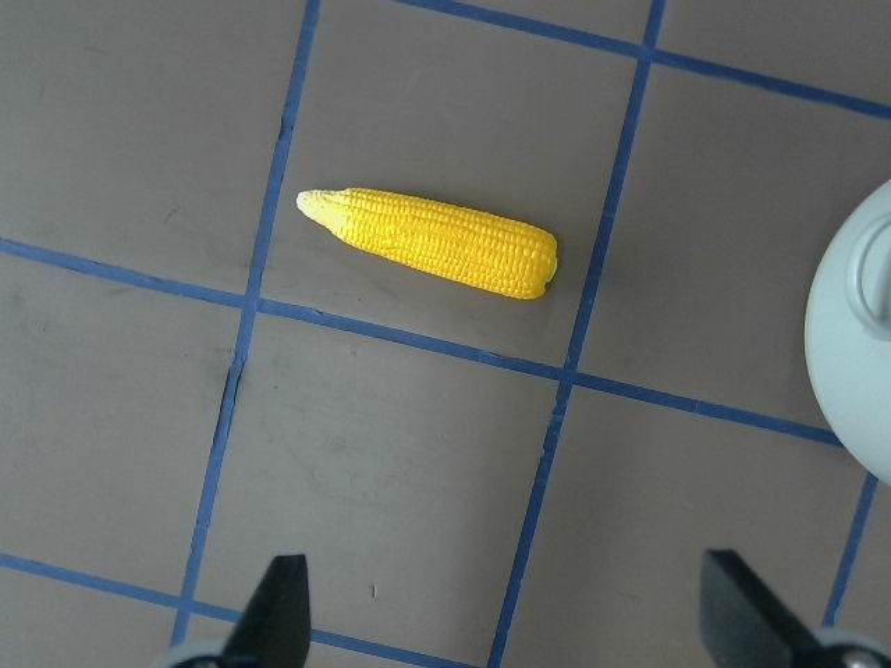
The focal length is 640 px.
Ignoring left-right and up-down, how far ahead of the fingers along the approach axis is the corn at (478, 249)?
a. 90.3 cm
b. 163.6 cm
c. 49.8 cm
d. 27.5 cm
d
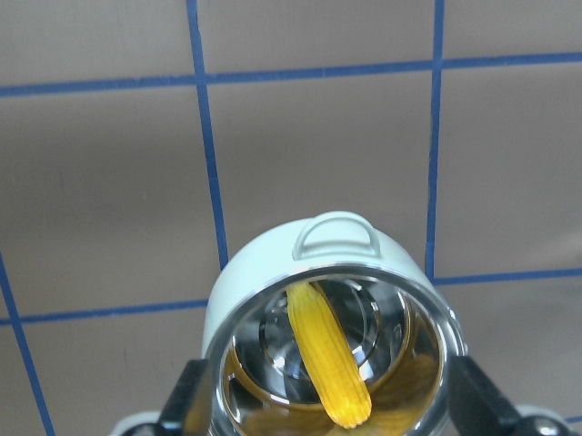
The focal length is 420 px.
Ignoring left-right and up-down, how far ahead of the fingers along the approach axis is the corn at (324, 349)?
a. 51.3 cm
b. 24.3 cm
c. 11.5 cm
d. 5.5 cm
b
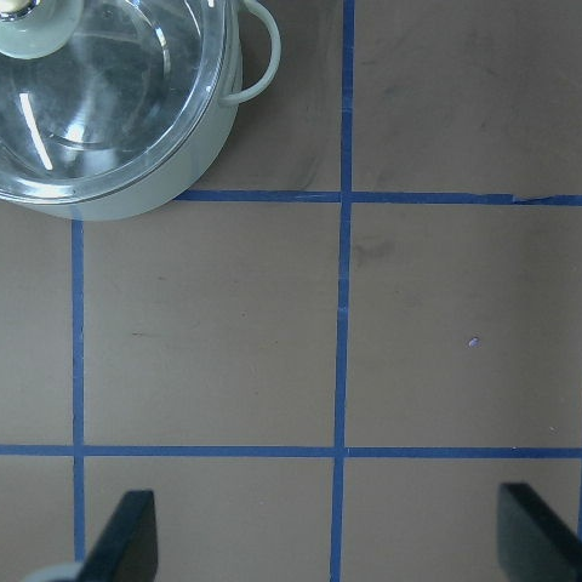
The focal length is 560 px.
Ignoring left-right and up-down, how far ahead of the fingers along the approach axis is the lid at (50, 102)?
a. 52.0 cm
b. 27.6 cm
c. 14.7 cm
b
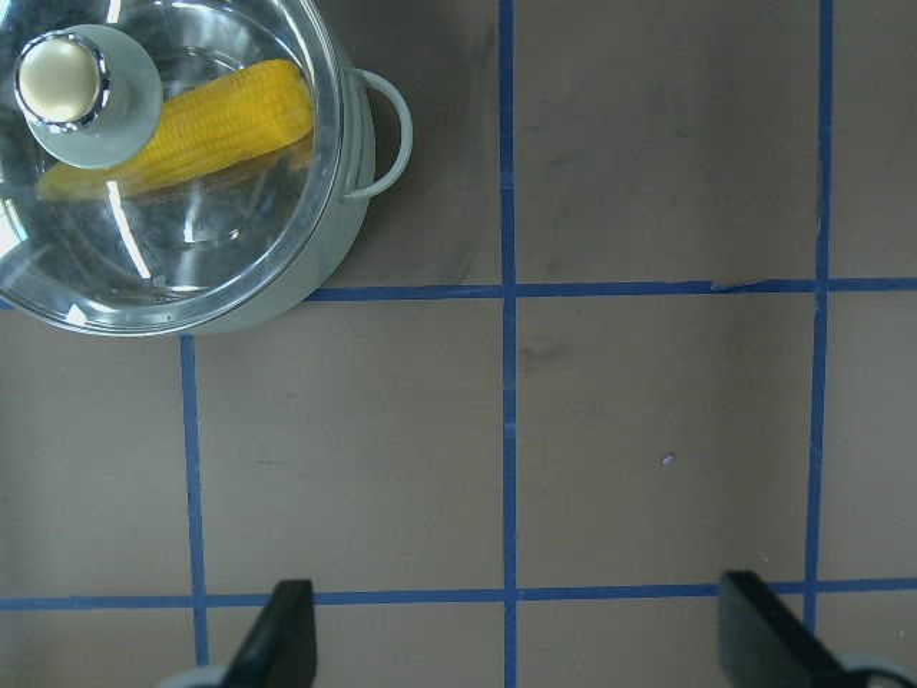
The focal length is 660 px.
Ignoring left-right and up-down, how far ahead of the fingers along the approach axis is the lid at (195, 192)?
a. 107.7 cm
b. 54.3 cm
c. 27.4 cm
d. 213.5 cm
c
